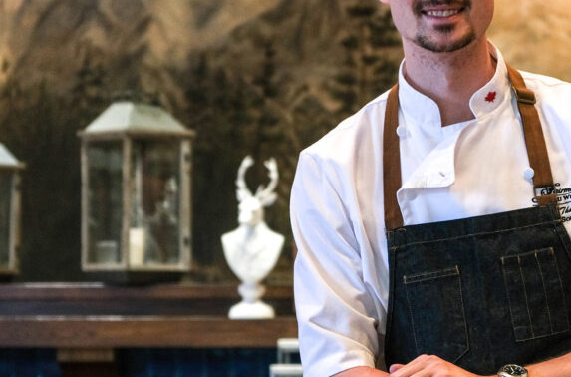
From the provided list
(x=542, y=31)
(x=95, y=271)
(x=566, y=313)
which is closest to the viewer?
(x=566, y=313)

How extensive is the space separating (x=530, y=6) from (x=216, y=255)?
1833 millimetres

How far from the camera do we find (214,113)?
5.82m

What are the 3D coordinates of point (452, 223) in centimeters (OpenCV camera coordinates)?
(24, 5, 174)

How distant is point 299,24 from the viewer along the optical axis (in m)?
5.81

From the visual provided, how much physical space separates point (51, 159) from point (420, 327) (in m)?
4.41

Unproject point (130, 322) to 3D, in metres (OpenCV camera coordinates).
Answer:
(-0.44, 0.38, 3.60)

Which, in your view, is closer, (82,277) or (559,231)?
(559,231)

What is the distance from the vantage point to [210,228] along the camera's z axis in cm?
569

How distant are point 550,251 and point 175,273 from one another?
10.1ft

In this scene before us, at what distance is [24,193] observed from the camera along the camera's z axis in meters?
5.89

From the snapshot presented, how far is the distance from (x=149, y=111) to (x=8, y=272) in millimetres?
990

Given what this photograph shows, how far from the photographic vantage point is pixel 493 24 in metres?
5.60

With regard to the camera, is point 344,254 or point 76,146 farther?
point 76,146

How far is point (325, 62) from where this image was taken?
227 inches

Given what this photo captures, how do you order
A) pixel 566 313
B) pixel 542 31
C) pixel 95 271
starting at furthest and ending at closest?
pixel 542 31, pixel 95 271, pixel 566 313

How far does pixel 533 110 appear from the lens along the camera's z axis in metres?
1.80

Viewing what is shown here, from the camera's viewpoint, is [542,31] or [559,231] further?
[542,31]

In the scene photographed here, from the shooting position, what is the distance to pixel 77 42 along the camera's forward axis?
6011 mm

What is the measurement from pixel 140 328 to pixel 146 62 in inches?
101

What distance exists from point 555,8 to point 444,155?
403 cm

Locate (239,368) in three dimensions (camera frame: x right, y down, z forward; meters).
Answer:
(-0.13, 0.53, 3.67)

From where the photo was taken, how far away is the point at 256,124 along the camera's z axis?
228 inches
